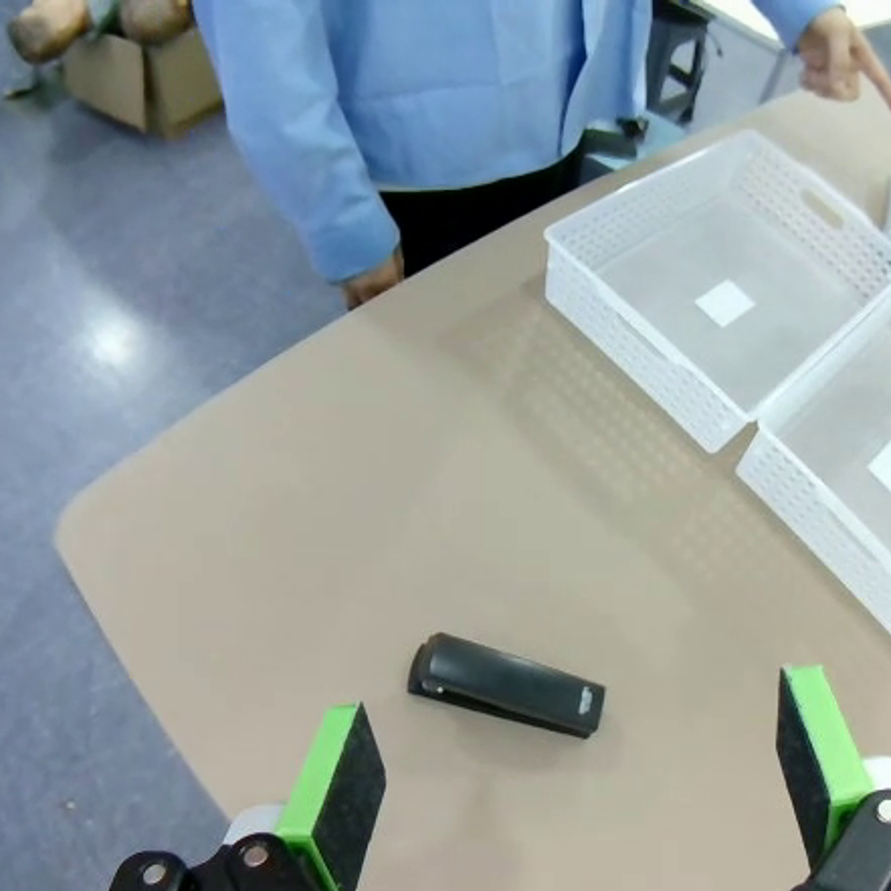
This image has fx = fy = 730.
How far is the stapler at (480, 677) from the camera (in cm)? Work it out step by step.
Real size ≈ 11.6 cm
Opposite edges: (412, 660), (600, 709)
Size in the image = √((600 − 412)² + (709 − 660)²) = 194 px
Distance = focal length × real size ÷ size in the image = 730 × 11.6 ÷ 194 = 43.6 cm
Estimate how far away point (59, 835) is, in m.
1.085
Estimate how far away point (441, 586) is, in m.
0.484
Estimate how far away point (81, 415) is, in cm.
147.5
